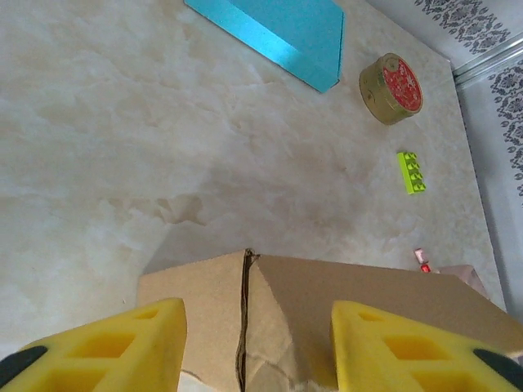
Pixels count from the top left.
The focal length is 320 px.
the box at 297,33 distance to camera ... 15 inches.
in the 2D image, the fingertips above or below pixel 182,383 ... Above.
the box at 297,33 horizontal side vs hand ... Right.
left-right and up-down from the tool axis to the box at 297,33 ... Right by 2 inches; up by 3 inches.
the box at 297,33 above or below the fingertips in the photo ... Above.
